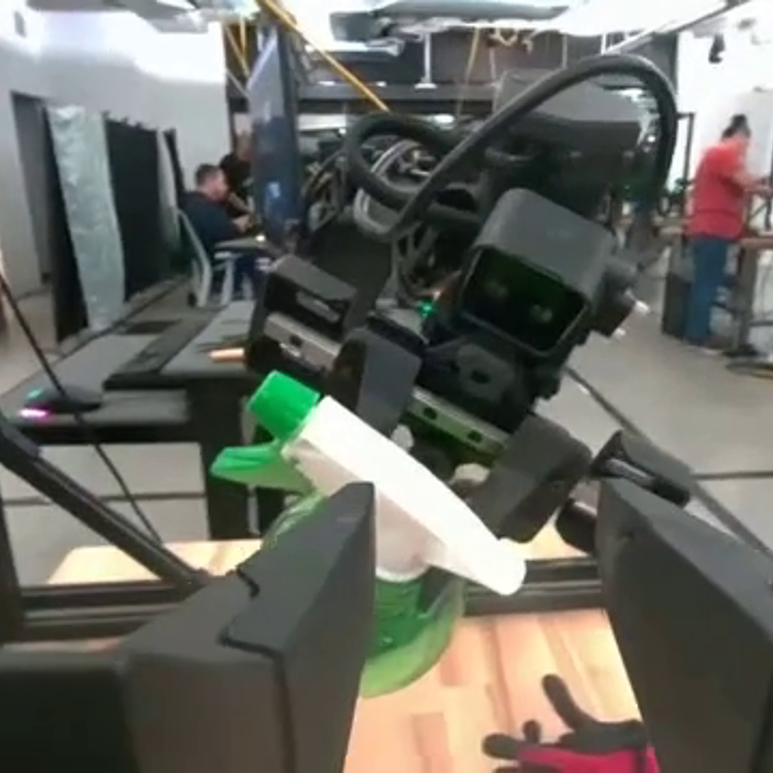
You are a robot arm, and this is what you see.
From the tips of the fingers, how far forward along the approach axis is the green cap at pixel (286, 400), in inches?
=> 2.9 in
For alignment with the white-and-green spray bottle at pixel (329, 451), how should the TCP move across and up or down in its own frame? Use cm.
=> 3.6 cm to the left, then 2.3 cm down
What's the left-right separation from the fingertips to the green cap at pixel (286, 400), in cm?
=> 4.8 cm to the left
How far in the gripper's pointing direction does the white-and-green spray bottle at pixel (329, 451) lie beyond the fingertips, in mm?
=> 70 mm
